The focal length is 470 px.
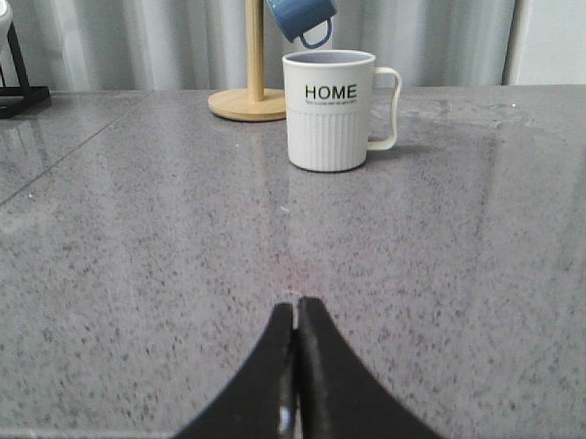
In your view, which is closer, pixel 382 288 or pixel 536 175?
pixel 382 288

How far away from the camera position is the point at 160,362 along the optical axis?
230 mm

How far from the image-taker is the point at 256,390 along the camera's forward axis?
7.6 cm

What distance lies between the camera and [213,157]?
18.87 inches

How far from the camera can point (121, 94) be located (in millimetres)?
736

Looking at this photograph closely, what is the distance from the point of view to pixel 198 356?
23.2 cm

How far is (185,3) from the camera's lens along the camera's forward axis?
71.5cm

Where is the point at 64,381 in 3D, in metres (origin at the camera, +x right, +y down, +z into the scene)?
(-0.104, 0.074, 0.221)

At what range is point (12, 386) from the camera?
0.22 meters

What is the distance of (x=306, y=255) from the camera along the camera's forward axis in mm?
310

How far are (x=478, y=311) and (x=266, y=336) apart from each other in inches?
7.68

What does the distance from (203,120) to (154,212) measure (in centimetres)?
26.2

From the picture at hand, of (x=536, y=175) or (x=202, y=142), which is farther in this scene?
(x=202, y=142)

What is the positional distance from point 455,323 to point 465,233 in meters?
0.10

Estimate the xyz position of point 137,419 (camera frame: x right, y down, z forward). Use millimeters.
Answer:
(-65, 83, 202)

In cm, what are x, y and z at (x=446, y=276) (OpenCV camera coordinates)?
(9.2, 3.4, 28.7)

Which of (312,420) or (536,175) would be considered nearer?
(312,420)

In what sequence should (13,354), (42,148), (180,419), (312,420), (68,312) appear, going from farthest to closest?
(42,148)
(68,312)
(13,354)
(180,419)
(312,420)

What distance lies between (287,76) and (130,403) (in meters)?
0.30

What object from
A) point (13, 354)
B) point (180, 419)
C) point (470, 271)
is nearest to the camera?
point (180, 419)

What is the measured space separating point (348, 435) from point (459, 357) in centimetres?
18.4

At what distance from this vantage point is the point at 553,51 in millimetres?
717

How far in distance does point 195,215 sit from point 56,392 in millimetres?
171
